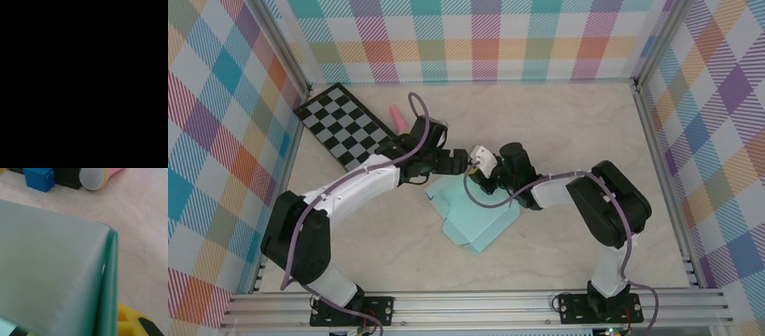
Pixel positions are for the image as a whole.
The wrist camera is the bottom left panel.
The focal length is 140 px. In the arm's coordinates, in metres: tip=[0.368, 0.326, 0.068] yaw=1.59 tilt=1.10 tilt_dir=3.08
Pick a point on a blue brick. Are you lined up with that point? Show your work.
Blue brick: pixel (40, 178)
Spot straight below the gripper: (78, 320)
Error right in the image ≈ -0.074 m
Error up in the image ≈ 0.208 m
Image right, in the arm's axes = (cos(yaw), sin(yaw)) = (cos(1.59), sin(1.59)) = (-0.019, 1.000)
Image up, in the arm's axes = (-sin(yaw), cos(yaw)) = (-1.000, -0.019)
Move = error right · image right + error up · image up = -0.074 · (-0.019, 1.000) + 0.208 · (-1.000, -0.019) = (-0.207, -0.078) m
Goal = tip + move = (0.368, 0.326) + (-0.207, -0.078) = (0.161, 0.248) m
Length of the move = √((-0.207)² + (-0.078)²) = 0.221 m
Lined up (within 0.02 m)? 0.221 ≥ 0.02, so no
